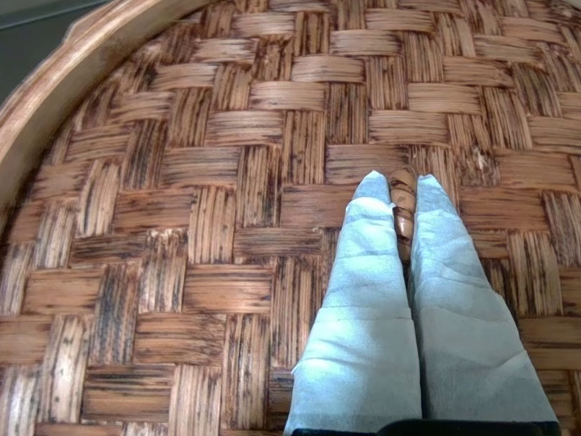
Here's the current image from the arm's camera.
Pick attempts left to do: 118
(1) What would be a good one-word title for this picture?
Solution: Basketry
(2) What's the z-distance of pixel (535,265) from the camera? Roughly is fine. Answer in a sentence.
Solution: The camera sees pixel (535,265) at a depth of 0.13 metres.
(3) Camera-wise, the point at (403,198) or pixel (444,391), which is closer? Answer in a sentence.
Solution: Of the point at (403,198) and pixel (444,391), the camera is closer to pixel (444,391).
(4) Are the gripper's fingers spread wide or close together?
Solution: Close together
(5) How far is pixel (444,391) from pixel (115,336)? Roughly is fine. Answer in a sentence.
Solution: Taking depth into account, pixel (444,391) and pixel (115,336) are 0.10 metres apart.
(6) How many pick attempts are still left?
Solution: There are 118 pick attempts left.
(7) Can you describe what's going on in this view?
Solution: Two gripper fingers wrapped in pale bluish tape reach over a brown woven surface with a curved wooden rim. A small, shiny brown thing sits between the fingertips.
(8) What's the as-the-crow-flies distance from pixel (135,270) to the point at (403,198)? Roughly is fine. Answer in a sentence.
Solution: Pixel (135,270) and the point at (403,198) are 0.08 metres apart.
